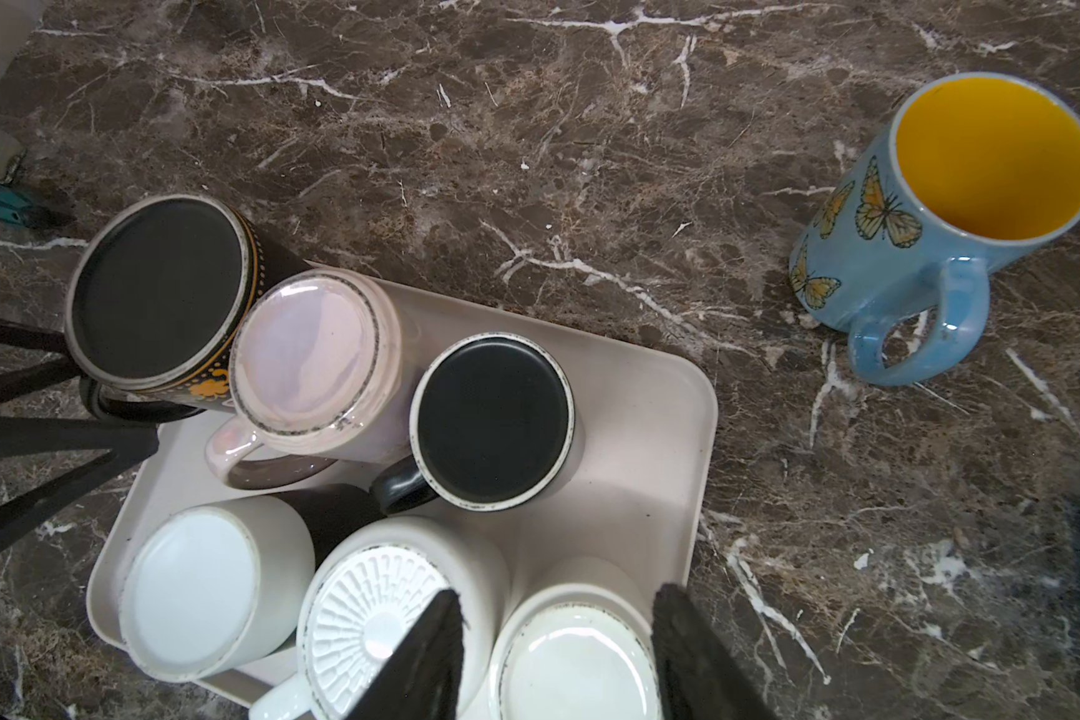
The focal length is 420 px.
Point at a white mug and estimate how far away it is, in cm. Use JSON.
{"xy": [324, 354], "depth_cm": 18.9}
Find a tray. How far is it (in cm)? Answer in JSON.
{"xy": [624, 513], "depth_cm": 27.1}
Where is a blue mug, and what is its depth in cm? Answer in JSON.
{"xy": [973, 180], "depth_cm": 22.8}
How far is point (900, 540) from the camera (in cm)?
25.5
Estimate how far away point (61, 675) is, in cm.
28.3
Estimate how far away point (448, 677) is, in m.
0.08
